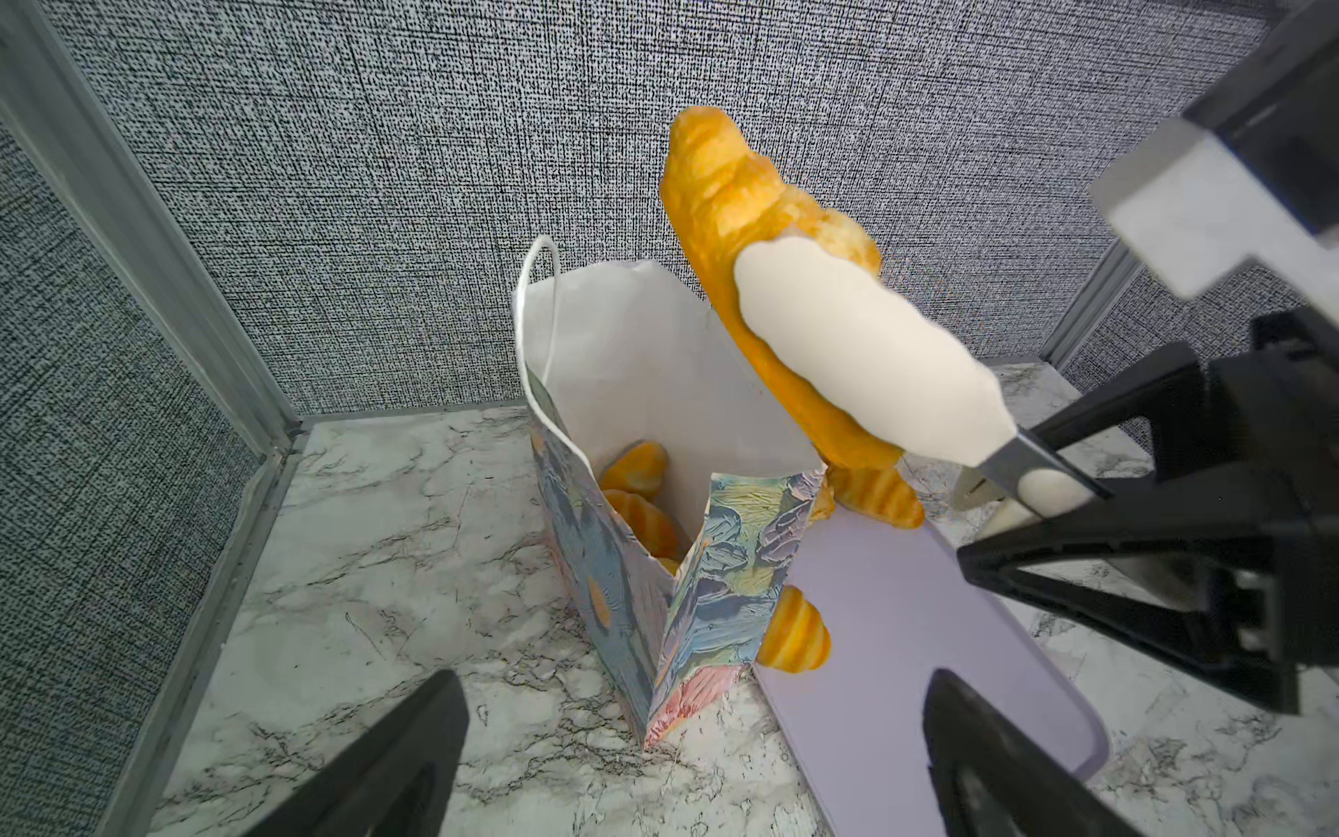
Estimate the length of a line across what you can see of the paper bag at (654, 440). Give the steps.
Real size ≈ 30.6 cm
Opposite edges: (576, 270), (755, 656)
Size in pixels = sqrt((755 - 576)^2 + (656 - 270)^2) = 425 px
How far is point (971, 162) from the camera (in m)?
0.585
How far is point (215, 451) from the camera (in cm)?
49.7
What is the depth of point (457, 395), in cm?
61.6
